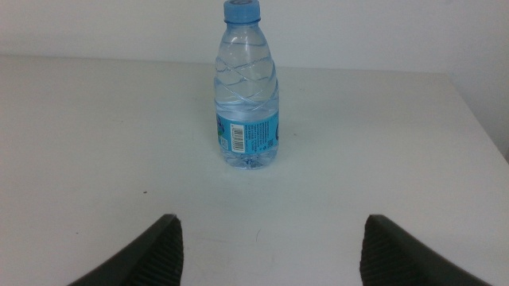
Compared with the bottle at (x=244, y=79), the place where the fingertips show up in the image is lower.
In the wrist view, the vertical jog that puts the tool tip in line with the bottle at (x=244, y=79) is 1.1 cm up.
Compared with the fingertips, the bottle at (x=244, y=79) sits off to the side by 1.6 cm left.
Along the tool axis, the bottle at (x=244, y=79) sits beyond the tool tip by 23.1 cm.
